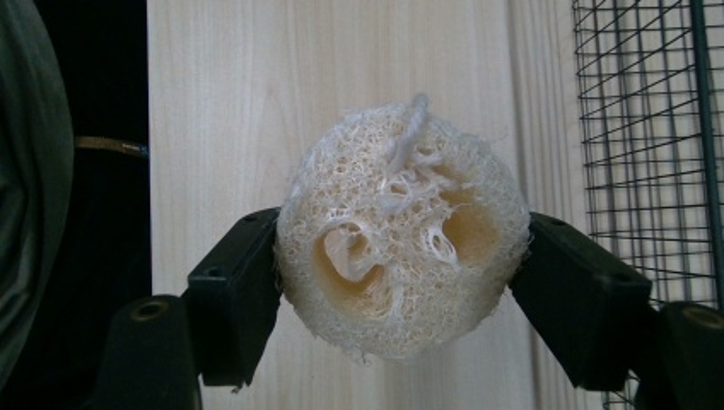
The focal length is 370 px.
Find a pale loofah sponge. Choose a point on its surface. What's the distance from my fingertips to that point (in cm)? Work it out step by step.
Where the fingertips would meet: pixel (390, 226), depth ≈ 11.2 cm
Pale loofah sponge: pixel (403, 222), depth ≈ 7.1 cm
Forward = object depth − fingertip depth = 7.1 − 11.2 = -4.1 cm
Right of the fingertips ≈ -0.1 cm
Down from the fingertips ≈ -0.3 cm
Straight-line distance = √(forward² + right² + down²) = √((-4.1)² + (-0.1)² + (-0.3)²) = 4.1 cm
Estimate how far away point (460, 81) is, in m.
0.21
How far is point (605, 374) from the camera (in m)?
0.07
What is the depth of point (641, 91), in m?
0.21
